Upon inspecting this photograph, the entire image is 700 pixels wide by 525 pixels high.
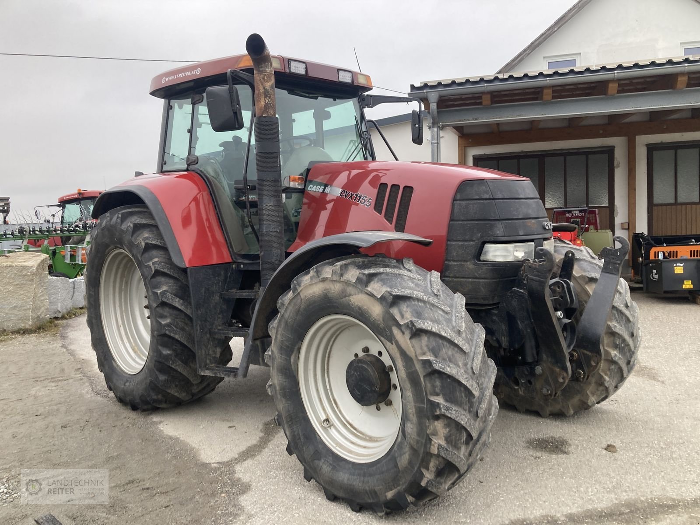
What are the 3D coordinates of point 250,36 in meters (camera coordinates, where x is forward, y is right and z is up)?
(3.30, -0.58, 1.31)

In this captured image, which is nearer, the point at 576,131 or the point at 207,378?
the point at 207,378

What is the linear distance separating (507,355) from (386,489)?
1256 millimetres

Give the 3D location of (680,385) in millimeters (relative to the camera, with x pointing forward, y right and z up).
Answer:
(4750, 2762, -1029)

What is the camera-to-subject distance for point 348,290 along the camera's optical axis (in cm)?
274

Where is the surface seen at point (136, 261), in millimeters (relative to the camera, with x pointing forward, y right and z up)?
(4047, -1521, 8)

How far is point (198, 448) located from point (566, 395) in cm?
248

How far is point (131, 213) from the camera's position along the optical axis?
421 centimetres

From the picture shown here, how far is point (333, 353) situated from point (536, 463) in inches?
52.9

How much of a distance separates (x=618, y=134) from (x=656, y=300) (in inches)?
148

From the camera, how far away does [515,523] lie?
2633 mm

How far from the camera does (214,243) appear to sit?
396 cm

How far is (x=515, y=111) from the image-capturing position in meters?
9.12

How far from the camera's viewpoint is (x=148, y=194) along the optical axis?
4.07 meters

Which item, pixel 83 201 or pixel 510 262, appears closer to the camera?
pixel 510 262

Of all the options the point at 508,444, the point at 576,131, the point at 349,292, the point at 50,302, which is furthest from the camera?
the point at 576,131

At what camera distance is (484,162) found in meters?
12.5

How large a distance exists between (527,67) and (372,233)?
15.0 meters

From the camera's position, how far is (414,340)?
2.49 meters

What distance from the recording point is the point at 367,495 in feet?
8.79

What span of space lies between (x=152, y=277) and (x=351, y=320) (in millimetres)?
1716

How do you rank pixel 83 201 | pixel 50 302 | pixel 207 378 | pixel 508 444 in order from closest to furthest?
1. pixel 508 444
2. pixel 207 378
3. pixel 50 302
4. pixel 83 201

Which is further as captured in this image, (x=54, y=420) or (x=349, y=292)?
(x=54, y=420)
